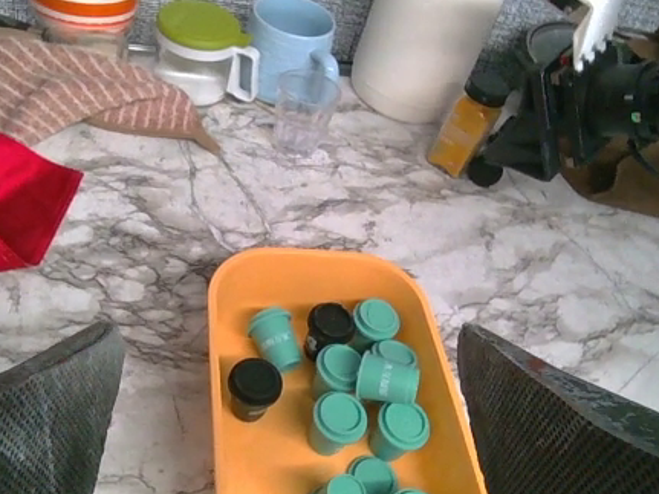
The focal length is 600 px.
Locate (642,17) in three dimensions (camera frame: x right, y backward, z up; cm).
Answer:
(44.2, -87.5, 32.4)

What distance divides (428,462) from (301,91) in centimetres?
38.4

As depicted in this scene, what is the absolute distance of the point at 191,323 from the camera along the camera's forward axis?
45.5cm

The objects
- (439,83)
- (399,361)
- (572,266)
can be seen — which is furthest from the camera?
(439,83)

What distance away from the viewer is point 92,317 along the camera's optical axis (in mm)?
434

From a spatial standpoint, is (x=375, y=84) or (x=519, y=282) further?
(x=375, y=84)

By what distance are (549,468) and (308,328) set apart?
35.2 centimetres

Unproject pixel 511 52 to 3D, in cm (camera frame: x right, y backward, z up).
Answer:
(25.7, -87.0, 27.5)

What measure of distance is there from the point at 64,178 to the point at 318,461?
323 mm

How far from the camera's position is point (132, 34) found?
690 millimetres

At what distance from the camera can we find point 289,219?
1.840 feet

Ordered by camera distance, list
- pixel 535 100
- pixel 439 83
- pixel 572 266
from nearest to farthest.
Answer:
pixel 535 100 < pixel 572 266 < pixel 439 83

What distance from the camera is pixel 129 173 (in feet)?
1.781

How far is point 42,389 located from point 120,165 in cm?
47.8

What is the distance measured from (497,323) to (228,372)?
0.253m

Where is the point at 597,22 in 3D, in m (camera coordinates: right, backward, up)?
(0.205, -0.475, 0.173)

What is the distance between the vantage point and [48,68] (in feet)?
1.751

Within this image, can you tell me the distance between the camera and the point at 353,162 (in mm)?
644

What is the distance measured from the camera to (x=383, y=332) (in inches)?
17.58

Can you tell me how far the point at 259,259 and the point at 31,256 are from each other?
7.11 inches

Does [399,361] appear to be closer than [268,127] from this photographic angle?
Yes

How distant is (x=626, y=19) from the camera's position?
87.1cm

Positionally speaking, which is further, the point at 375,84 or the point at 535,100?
the point at 375,84
